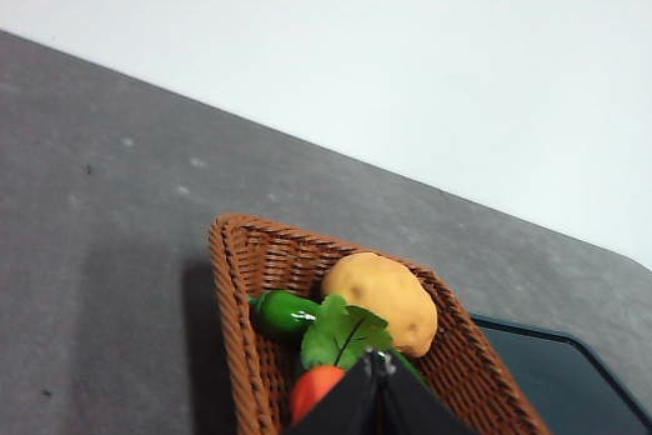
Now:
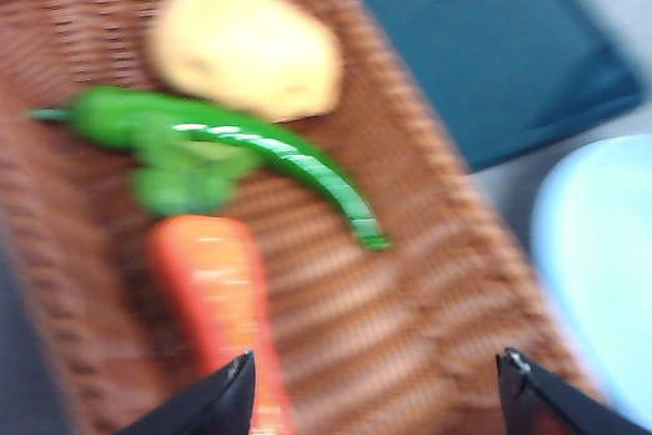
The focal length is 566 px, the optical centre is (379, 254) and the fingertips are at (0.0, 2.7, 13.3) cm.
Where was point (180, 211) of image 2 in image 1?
[323, 365]
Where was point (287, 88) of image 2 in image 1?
[408, 324]
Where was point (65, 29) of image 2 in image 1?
[273, 258]
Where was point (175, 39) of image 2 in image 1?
[343, 272]
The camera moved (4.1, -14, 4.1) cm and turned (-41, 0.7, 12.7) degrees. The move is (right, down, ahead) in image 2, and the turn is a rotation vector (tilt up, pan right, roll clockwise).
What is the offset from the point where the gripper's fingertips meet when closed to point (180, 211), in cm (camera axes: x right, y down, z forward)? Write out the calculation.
Match in image 1: (323, 365)
Lens distortion: small
Without the rotation = (323, 365) rotated by (41, -0.7, -12.7) degrees = (287, -55)
Shift in y = -55 − 211 = -266 px
Pixels from centre = -55 − 254 = -309 px
Depth = (focal length × move down − pixels from centre × move ahead) ÷ shift = (566 × (-14) − (-309) × 4.1) ÷ (-266) = (-7924 − (-1266.9)) ÷ (-266) = -6657.1 ÷ (-266) = 25.0 cm
Right of the camera = (x − centre x) × depth ÷ focal length = (180 − 379) × 25.0 ÷ 566 = -8.8 cm
Down from the camera = (y − centre y) × depth ÷ focal length = (211 − 254) × 25.0 ÷ 566 = -1.9 cm
From the fingertips = (right, down, depth) − fingertips = (-8.8, -1.9, 25.0) − (0.0, 2.7, 13.3) = (-8.8, -4.6, 11.7) cm
Would closing now pinch that exact spot? no
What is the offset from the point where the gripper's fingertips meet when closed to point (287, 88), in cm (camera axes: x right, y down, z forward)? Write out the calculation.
Match in image 1: (408, 324)
Lens distortion: small
Without the rotation = (408, 324) rotated by (41, -0.7, -12.7) degrees = (371, -133)
Shift in y = -133 − 88 = -221 px
Pixels from centre = -133 − 254 = -387 px
Depth = (focal length × move down − pixels from centre × move ahead) ÷ shift = (566 × (-14) − (-387) × 4.1) ÷ (-221) = (-7924 − (-1586.7)) ÷ (-221) = -6337.3 ÷ (-221) = 28.7 cm
Right of the camera = (x − centre x) × depth ÷ focal length = (287 − 379) × 28.7 ÷ 566 = -4.7 cm
Down from the camera = (y − centre y) × depth ÷ focal length = (88 − 254) × 28.7 ÷ 566 = -8.4 cm
From the fingertips = (right, down, depth) − fingertips = (-4.7, -8.4, 28.7) − (0.0, 2.7, 13.3) = (-4.7, -11.1, 15.4) cm
Would closing now pinch that exact spot? no
